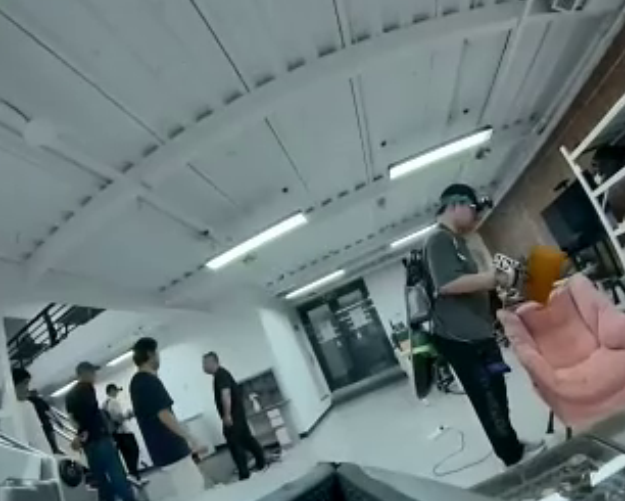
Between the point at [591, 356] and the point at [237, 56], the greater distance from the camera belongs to the point at [237, 56].
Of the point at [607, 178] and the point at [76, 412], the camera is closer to the point at [607, 178].
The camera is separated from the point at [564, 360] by 1.42 m.
